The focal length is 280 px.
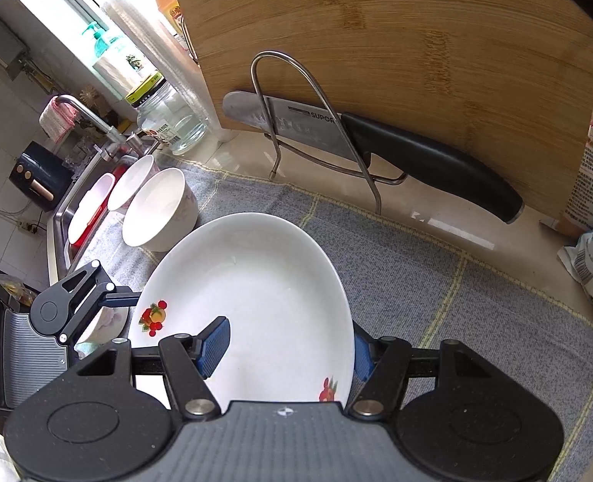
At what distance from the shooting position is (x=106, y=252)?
425 mm

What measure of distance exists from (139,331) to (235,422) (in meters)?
0.180

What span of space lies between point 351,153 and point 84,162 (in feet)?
3.813

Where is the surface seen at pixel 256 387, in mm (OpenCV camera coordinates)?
(-22, 82, 144)

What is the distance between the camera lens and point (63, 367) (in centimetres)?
14.9

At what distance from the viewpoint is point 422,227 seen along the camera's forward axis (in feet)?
0.706

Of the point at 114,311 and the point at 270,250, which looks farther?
the point at 114,311

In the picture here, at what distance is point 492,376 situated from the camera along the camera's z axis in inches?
2.48

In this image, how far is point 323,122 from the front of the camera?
0.673 ft

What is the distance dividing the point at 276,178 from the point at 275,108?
0.098m

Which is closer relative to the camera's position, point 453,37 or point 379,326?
point 453,37

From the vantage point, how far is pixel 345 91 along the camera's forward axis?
18.3 cm

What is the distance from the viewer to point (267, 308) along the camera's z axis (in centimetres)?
16.3

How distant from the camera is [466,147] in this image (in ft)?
0.484

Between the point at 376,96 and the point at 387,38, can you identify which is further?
the point at 376,96

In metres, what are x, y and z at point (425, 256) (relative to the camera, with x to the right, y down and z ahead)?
(0.098, 0.011, 0.202)

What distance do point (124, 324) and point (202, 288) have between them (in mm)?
206

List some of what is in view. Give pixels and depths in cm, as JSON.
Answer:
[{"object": "sink", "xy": [61, 221], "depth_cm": 80.6}]
